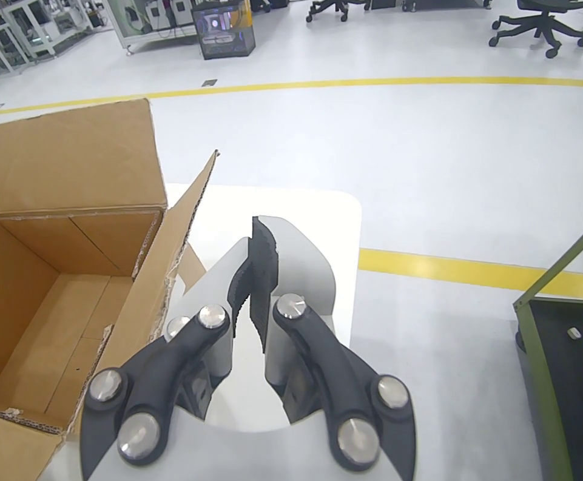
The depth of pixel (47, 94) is 2.64 m.
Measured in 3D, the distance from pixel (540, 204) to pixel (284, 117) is 1.44 m.
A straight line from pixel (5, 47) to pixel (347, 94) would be 4.24 m long.
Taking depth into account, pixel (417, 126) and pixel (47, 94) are 3.48 m apart.
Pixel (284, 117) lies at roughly 1.93 m from the camera.
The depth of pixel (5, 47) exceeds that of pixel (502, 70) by 0.93 m.
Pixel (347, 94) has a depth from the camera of 2.03 m.
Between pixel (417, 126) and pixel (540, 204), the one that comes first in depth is pixel (540, 204).
